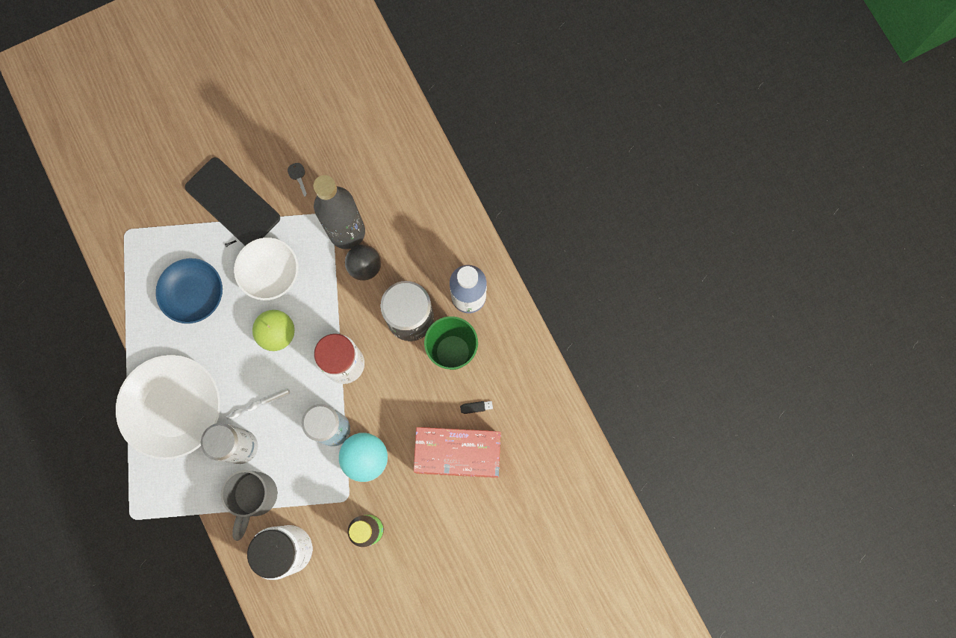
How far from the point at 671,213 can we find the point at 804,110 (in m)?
0.411

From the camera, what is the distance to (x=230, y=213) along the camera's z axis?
61.98 inches

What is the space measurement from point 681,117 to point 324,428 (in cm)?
133.3

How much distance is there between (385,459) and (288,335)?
242 millimetres

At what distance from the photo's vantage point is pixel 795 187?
2297 millimetres

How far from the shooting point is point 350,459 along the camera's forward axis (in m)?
1.441

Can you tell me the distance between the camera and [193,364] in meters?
1.515

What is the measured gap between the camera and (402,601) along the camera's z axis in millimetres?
1473

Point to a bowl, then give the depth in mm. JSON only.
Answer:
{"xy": [266, 269], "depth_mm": 1562}

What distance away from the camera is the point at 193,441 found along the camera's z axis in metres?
1.499

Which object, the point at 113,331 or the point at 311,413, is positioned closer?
the point at 311,413

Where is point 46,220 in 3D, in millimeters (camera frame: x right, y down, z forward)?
(-1003, -230, 2287)

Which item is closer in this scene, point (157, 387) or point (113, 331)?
point (157, 387)

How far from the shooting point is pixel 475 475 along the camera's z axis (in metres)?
1.436

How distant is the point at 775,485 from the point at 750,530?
0.114 metres

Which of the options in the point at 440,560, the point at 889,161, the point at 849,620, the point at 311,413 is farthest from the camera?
the point at 889,161

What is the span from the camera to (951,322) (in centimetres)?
223.8

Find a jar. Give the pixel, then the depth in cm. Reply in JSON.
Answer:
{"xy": [279, 551], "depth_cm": 135.5}

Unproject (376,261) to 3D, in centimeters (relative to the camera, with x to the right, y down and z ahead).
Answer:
(-15.8, -8.8, 152.2)
